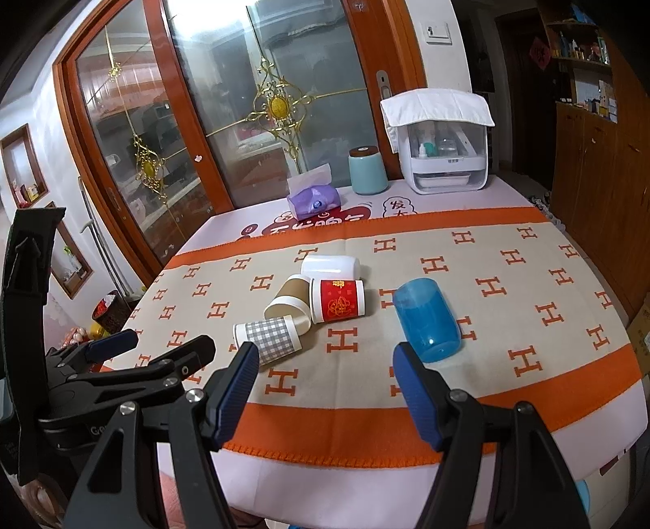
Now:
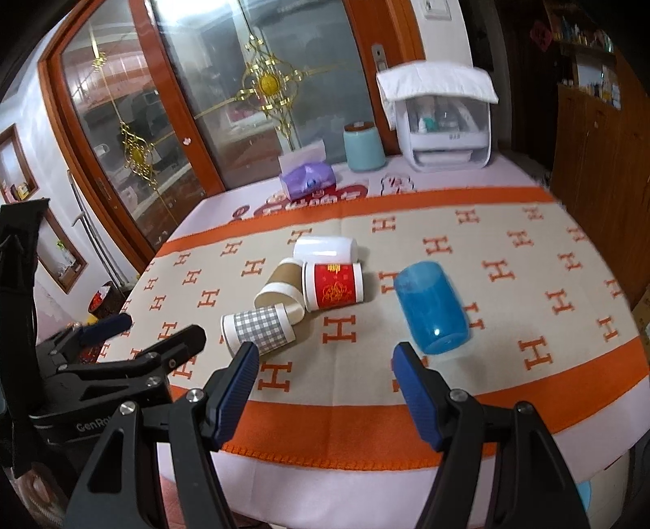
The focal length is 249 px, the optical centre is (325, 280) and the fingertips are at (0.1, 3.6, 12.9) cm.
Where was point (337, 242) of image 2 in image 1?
[342, 261]
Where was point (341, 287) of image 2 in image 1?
[345, 302]
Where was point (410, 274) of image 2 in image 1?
[408, 290]
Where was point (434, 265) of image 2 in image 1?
[430, 282]
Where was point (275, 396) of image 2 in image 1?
[282, 399]
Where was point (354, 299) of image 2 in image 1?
[356, 313]
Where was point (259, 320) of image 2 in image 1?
[269, 329]
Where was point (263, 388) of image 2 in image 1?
[270, 392]
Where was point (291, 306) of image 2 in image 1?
[298, 318]
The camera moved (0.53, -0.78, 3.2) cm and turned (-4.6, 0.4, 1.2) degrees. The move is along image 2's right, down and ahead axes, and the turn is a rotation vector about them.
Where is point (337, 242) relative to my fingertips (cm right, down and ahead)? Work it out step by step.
Same point in image 1: (342, 261)
Lens distortion: small
Without the rotation = (342, 261) rotated by (4.6, -0.4, -1.2) degrees = (340, 240)
Disparity in x = 340 - 337 = 3 px, too small to triangulate
Estimated depth: about 37.0 cm
Right of the camera = (x - centre x) * depth / focal length = (337 - 325) * 37.0 / 249 = 1.8 cm
Down from the camera = (y - centre y) * depth / focal length = (242 - 280) * 37.0 / 249 = -5.6 cm
From the fingertips = (right, down, depth) - fingertips = (1.8, -5.6, 37.0) - (0.1, 3.6, 12.9) = (1.7, -9.2, 24.1) cm
Between the fingers? no
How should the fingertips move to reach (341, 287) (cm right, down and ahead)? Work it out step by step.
Same point in image 1: (345, 302)
Lens distortion: small
Without the rotation = (345, 302) rotated by (4.6, -0.4, -1.2) degrees = (343, 282)
Disparity in y = 282 - 287 = -5 px, too small to triangulate
Estimated depth: about 31.8 cm
Right of the camera = (x - centre x) * depth / focal length = (341 - 325) * 31.8 / 249 = 2.0 cm
Down from the camera = (y - centre y) * depth / focal length = (287 - 280) * 31.8 / 249 = 0.9 cm
From the fingertips = (right, down, depth) - fingertips = (2.0, 0.9, 31.8) - (0.1, 3.6, 12.9) = (1.9, -2.7, 18.9) cm
Between the fingers? no
